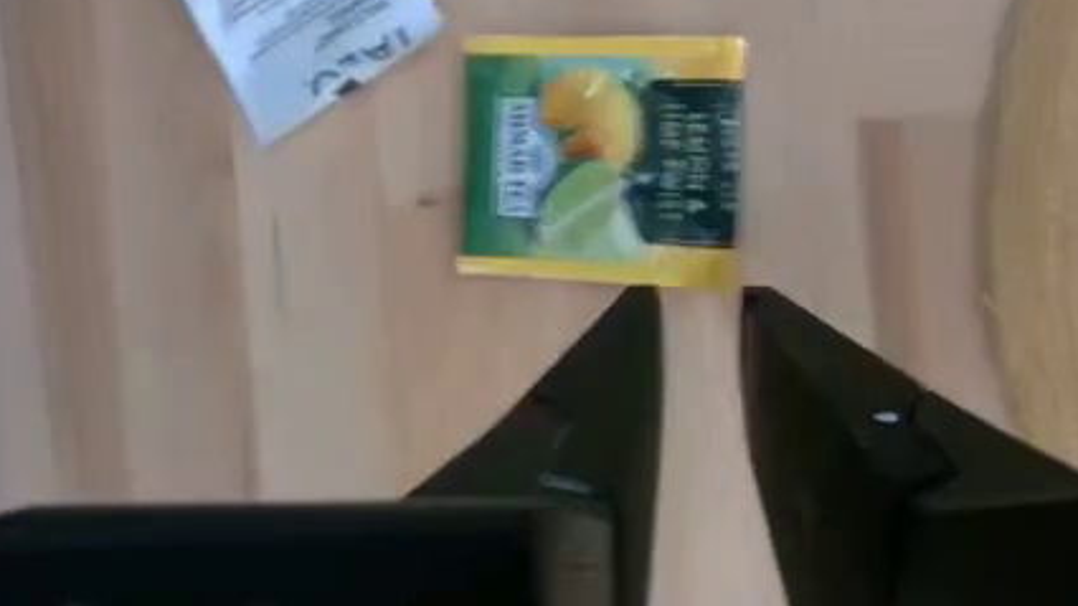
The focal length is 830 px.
the yellow-green packet @ 602,115 how wide
Answer in a sentence.

From the image, the width of the yellow-green packet @ 602,115 is estimated at 7.5 cm.

Estimate the camera's range to the yellow-green packet @ 602,115. Answer in a sentence.

The depth of the yellow-green packet @ 602,115 is 21.9 cm.

